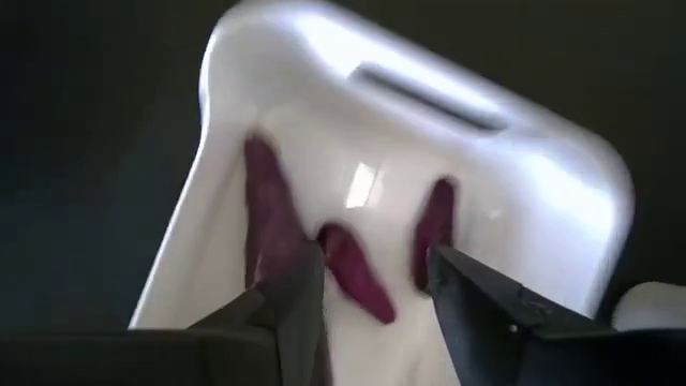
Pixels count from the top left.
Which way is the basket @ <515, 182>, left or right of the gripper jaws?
right

